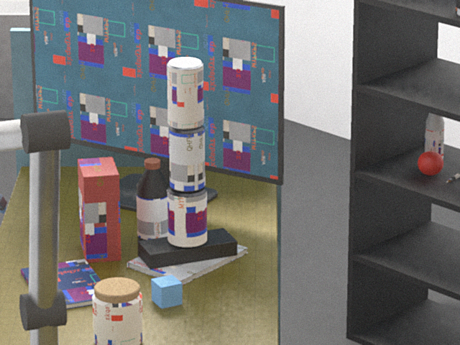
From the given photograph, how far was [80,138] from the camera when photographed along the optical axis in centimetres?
392.0

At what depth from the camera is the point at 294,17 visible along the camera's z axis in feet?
20.244

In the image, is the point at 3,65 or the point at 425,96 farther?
the point at 3,65

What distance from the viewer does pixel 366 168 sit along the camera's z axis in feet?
15.103

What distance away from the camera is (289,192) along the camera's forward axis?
5694 mm

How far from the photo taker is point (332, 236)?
538.2 cm

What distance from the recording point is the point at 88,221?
11.608 ft

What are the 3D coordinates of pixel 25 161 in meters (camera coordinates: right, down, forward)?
(-0.441, -0.024, 4.047)

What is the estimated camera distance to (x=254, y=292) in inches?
135.53

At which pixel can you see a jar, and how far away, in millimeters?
(117, 312), 3185 millimeters

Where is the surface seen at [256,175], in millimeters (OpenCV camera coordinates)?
(52, 5, 3728)

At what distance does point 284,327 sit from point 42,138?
2.197 metres

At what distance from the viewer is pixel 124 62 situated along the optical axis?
3.800m

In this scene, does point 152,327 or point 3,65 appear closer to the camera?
point 152,327

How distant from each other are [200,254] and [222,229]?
3.67 inches

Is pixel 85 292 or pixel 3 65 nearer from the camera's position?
pixel 85 292

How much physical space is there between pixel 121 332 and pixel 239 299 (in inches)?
11.78

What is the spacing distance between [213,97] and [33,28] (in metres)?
0.438
